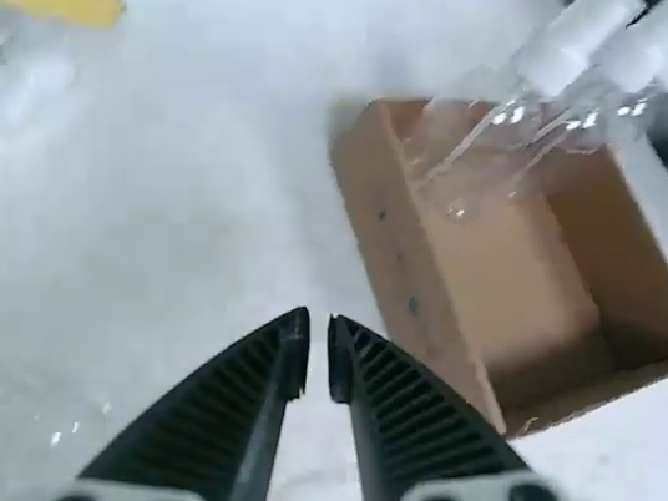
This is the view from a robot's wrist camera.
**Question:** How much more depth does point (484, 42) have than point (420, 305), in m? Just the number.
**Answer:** 0.15

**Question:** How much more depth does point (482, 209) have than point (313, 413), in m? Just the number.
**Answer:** 0.08

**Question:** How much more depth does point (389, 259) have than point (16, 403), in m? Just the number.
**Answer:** 0.07

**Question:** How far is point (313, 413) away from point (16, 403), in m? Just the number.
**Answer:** 0.12

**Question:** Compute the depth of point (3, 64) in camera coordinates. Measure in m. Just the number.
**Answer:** 0.24

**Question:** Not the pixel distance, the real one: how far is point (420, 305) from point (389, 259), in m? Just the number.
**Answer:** 0.03

